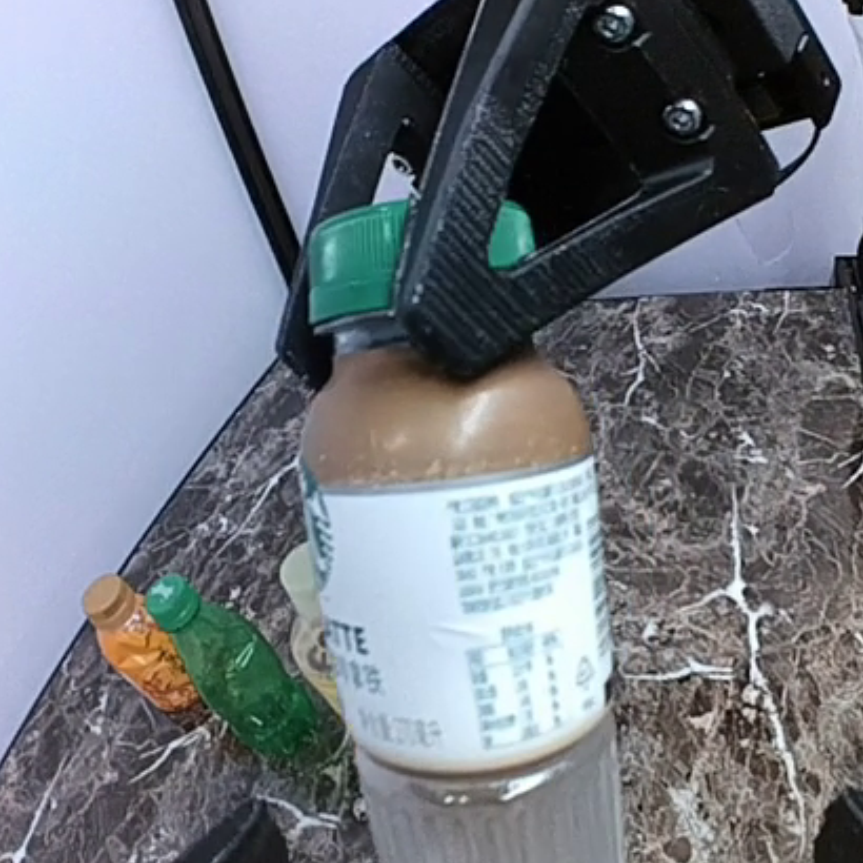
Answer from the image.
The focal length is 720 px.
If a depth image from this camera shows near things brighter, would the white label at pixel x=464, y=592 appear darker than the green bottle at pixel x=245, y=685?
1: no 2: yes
1

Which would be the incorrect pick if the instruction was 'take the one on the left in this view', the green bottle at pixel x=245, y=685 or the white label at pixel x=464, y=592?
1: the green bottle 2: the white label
2

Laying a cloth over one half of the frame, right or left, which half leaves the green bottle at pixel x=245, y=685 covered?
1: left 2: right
1

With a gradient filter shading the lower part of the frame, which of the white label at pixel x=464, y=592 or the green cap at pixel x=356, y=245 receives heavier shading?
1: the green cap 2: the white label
2

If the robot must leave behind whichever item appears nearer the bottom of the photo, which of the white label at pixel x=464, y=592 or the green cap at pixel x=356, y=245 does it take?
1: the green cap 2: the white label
1

